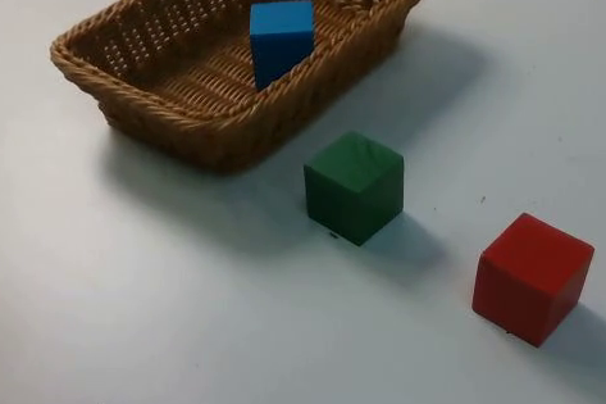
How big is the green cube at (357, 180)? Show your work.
Actual size ~ 6.7 cm
Edges: (329, 228), (379, 144)
Size in pixels = sqrt((379 - 329)**2 + (228 - 144)**2) = 98 px
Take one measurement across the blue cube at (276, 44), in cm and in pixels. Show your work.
Actual size ~ 4.8 cm
Edges: (251, 46), (313, 42)
Size in pixels = sqrt((313 - 251)**2 + (46 - 42)**2) = 62 px
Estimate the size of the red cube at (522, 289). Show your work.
Actual size ~ 6.7 cm
Edges: (504, 327), (554, 227)
Size in pixels = sqrt((554 - 504)**2 + (327 - 227)**2) = 112 px
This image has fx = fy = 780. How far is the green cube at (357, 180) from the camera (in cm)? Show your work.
Depth = focal length * actual size / size in pixels = 780 * 6.7 / 98 = 53.3 cm
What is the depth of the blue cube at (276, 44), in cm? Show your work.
Depth = focal length * actual size / size in pixels = 780 * 4.8 / 62 = 60.4 cm
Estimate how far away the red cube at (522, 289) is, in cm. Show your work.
Depth = focal length * actual size / size in pixels = 780 * 6.7 / 112 = 46.7 cm
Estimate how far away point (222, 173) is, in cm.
60.2
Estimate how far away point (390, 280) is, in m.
0.522
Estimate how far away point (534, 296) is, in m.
0.452
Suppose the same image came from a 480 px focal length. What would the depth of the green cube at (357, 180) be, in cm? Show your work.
Depth = focal length * actual size / size in pixels = 480 * 6.7 / 98 = 32.8 cm
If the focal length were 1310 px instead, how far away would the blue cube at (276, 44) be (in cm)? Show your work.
Depth = focal length * actual size / size in pixels = 1310 * 4.8 / 62 = 101.4 cm
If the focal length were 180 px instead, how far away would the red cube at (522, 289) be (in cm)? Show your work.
Depth = focal length * actual size / size in pixels = 180 * 6.7 / 112 = 10.8 cm
